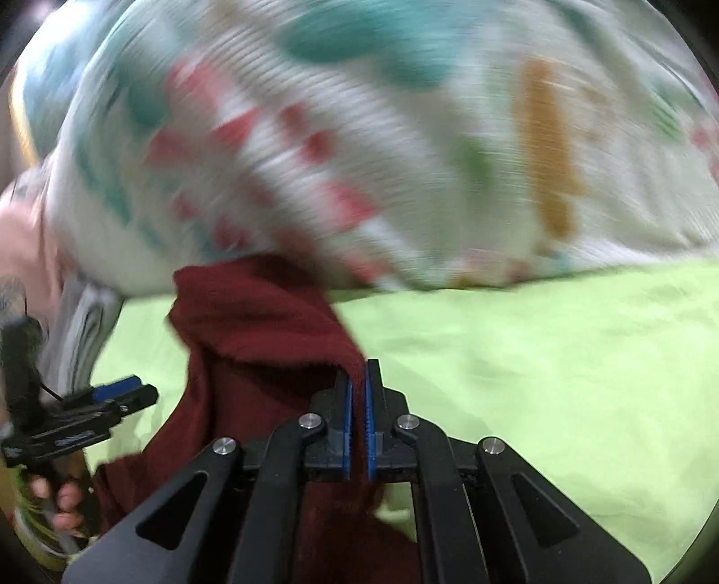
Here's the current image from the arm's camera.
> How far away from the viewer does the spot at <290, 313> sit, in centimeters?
16.0 centimeters
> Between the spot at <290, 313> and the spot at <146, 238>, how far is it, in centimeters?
26.5 centimeters
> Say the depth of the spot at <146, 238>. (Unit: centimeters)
27.0 centimeters
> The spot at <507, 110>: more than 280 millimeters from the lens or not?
nope
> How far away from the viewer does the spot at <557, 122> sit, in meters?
0.120 meters
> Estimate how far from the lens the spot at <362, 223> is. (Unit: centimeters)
20.1 centimeters
